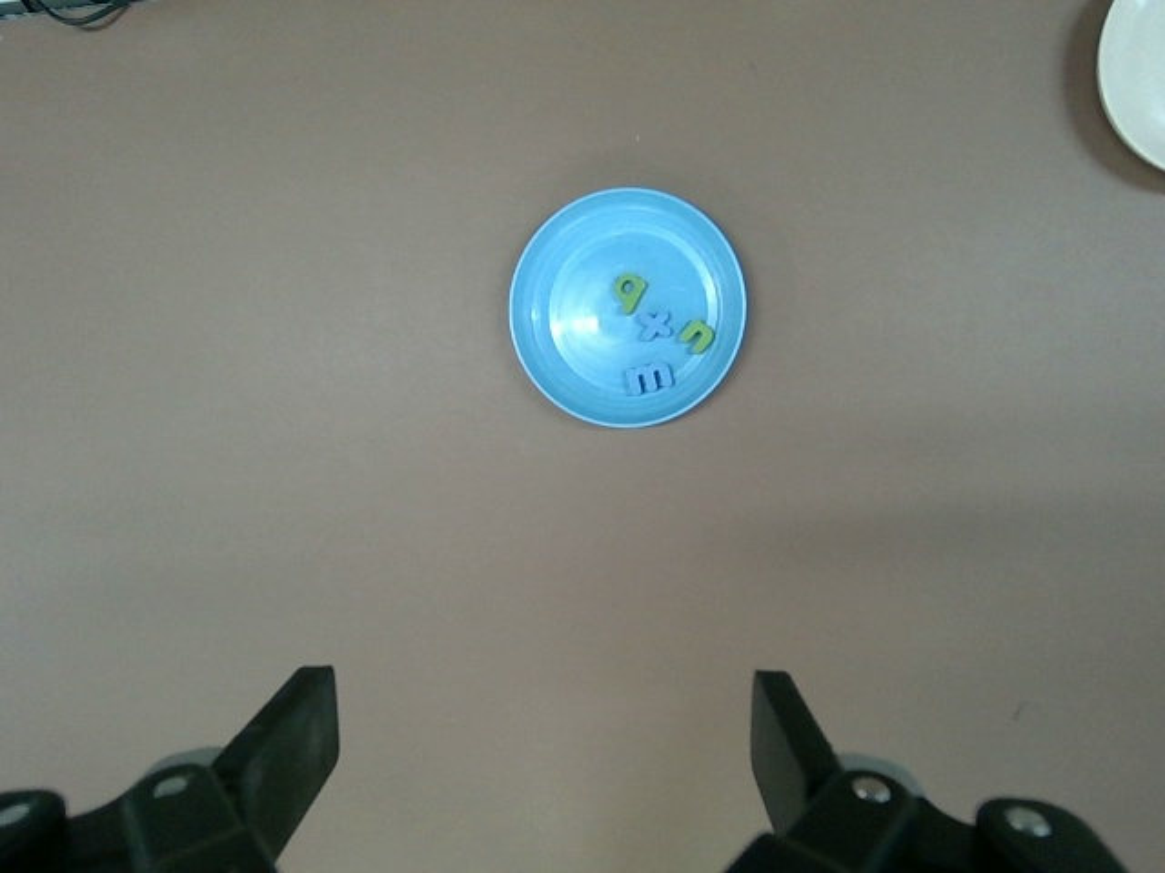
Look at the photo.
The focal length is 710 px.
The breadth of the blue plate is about 199 mm.
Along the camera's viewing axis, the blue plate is 608 mm out.
